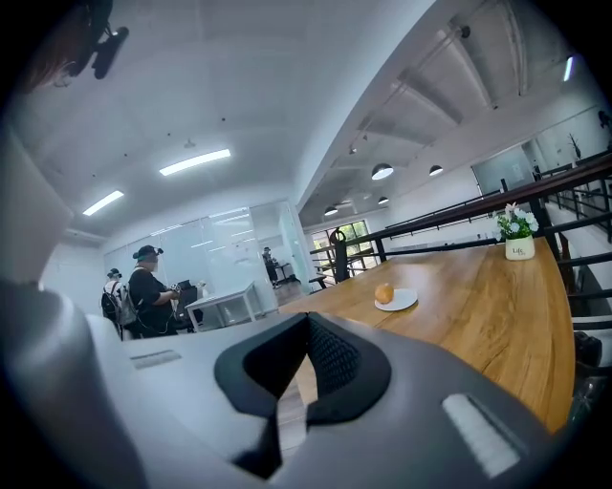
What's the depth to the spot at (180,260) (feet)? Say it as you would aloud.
Eight feet
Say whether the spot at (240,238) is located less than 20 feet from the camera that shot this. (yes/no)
Yes
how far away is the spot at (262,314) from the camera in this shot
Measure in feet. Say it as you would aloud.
Nine feet
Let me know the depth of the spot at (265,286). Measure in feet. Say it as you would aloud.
Nine feet
